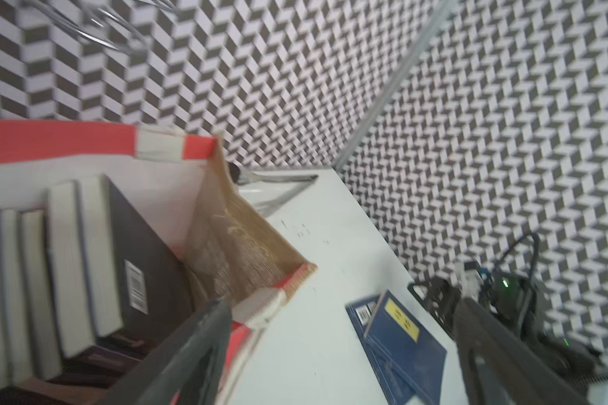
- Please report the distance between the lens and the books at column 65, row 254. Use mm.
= 193
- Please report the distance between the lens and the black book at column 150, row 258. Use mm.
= 272
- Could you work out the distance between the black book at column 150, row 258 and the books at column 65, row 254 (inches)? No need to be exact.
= 3
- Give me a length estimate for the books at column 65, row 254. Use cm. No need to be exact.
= 12
